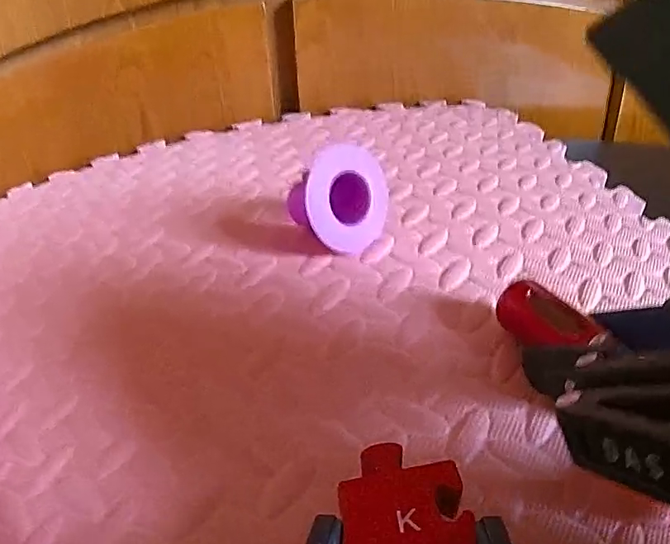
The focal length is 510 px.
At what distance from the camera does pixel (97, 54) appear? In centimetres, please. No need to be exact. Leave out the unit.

40

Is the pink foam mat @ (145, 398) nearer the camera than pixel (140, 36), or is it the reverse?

pink foam mat @ (145, 398)

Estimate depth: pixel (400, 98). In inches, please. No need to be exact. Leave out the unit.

20

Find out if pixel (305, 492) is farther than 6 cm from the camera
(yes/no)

yes

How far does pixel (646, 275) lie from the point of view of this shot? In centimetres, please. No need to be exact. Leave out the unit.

25

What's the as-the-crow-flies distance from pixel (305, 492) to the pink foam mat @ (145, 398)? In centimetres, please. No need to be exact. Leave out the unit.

8

